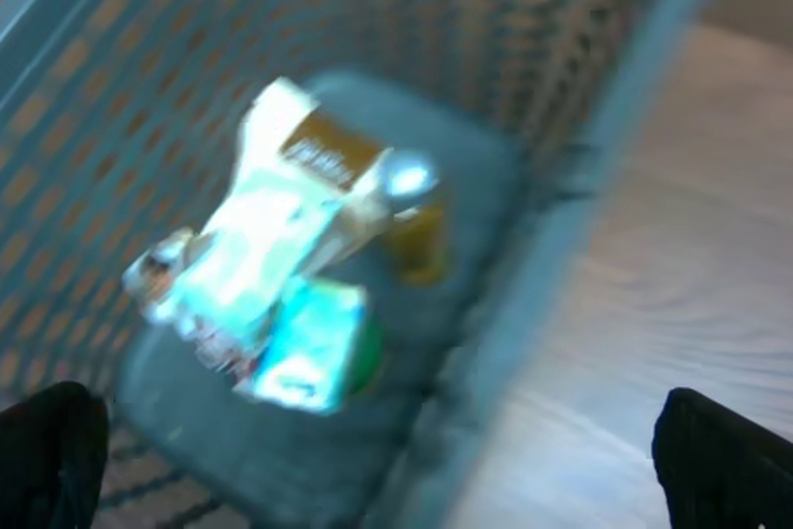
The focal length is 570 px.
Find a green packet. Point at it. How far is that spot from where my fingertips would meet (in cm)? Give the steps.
Where the fingertips would meet: pixel (362, 416), depth ≈ 9.5 cm
Green packet: pixel (314, 349), depth ≈ 32.4 cm
Forward = object depth − fingertip depth = 32.4 − 9.5 = 22.9 cm
Right of the fingertips ≈ -3.0 cm
Down from the fingertips ≈ 4.3 cm
Distance = √(forward² + right² + down²) = √(22.9² + (-3.0)² + 4.3²) = 23.5 cm
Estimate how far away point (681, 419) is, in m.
0.09
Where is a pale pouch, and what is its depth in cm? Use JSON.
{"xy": [265, 214], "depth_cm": 42.9}
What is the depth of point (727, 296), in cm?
44.2
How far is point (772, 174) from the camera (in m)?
0.47
